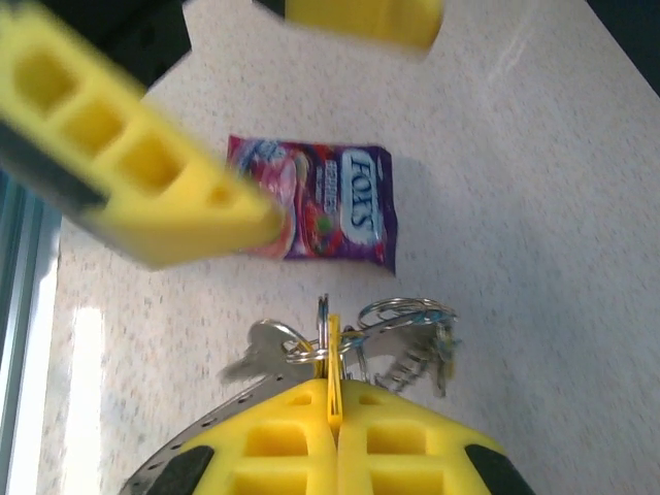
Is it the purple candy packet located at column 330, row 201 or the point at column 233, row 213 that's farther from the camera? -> purple candy packet located at column 330, row 201
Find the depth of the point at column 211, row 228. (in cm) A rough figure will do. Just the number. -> 8
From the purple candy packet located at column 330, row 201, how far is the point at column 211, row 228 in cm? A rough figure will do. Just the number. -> 26
